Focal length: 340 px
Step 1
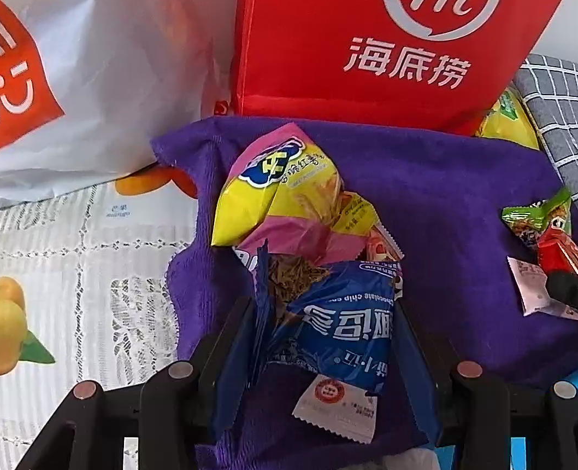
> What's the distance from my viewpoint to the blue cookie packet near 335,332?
0.108 meters
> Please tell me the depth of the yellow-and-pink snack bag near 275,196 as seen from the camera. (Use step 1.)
0.160 meters
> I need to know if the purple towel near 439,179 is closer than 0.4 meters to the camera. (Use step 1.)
yes
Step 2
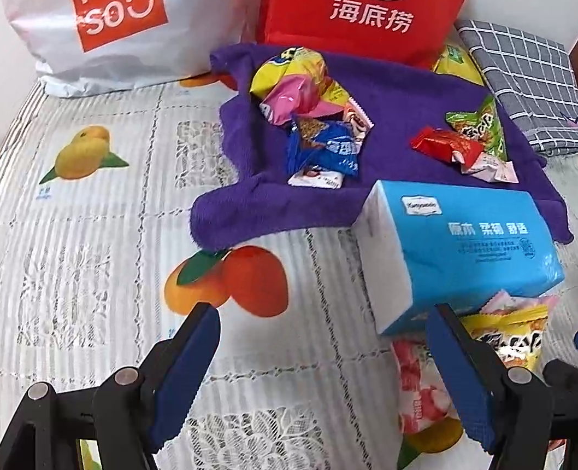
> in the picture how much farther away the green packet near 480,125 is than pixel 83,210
0.093 meters
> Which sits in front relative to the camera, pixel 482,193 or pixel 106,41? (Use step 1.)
pixel 106,41
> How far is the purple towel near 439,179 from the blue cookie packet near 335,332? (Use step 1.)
0.207 meters
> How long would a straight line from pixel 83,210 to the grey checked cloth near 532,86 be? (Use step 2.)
0.625 meters
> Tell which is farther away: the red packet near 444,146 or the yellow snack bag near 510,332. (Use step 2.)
the red packet
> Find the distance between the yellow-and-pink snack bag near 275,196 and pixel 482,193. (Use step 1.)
0.208 meters
